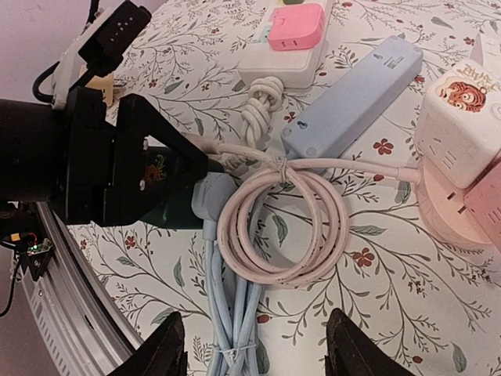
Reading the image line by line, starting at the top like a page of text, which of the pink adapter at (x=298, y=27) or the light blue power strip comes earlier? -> The pink adapter.
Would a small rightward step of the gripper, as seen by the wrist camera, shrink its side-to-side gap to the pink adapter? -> Yes.
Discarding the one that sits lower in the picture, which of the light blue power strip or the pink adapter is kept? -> The pink adapter.
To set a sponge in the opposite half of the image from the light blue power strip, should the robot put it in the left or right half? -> Left.
